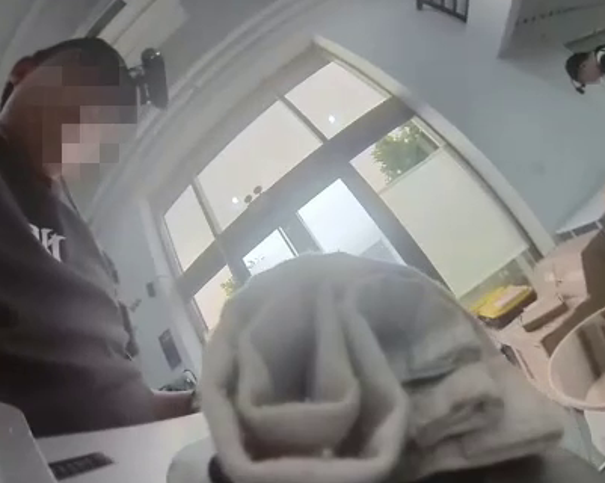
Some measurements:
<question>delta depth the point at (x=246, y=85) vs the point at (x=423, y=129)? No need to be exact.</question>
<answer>Just about 3 ft.</answer>
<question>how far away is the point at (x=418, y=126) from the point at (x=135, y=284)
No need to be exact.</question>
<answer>The distance is about 14 ft.</answer>
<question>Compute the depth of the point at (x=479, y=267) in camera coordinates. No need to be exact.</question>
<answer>5 ft.</answer>
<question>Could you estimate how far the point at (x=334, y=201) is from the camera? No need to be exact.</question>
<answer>Approximately 8 ft.</answer>
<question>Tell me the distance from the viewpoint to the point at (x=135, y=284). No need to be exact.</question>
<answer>The depth is 10 ft.</answer>
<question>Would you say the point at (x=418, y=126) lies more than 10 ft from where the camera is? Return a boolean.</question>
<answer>False</answer>
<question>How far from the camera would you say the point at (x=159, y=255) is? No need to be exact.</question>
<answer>10 ft, roughly.</answer>
